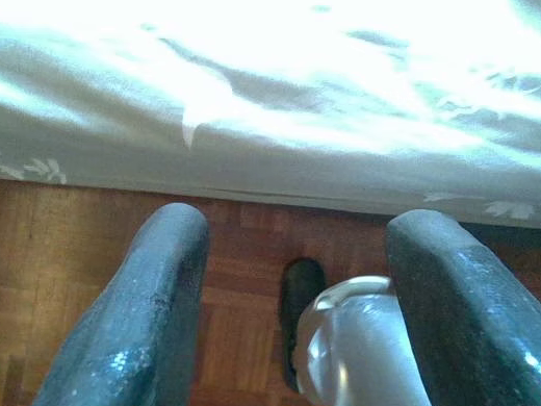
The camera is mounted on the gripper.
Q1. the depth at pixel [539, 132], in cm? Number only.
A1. 23.2

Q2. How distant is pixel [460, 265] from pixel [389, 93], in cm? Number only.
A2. 18.0

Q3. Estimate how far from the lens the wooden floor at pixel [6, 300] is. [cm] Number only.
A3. 65.8

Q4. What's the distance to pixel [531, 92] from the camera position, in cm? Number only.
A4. 22.4

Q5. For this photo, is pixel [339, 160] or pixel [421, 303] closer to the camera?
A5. pixel [421, 303]

